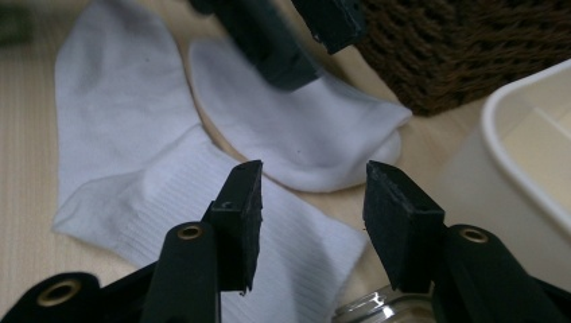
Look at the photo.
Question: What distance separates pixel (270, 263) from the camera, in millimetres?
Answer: Estimated at 143 mm.

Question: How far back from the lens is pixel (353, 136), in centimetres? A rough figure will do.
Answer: Its depth is about 18 cm.

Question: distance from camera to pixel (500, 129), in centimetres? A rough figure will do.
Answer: Depth: 14 cm.

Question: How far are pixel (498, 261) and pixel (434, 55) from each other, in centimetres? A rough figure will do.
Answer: approx 13 cm

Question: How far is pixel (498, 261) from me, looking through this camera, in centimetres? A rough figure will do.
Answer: Estimated at 6 cm.

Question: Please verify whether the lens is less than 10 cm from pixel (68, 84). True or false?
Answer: False

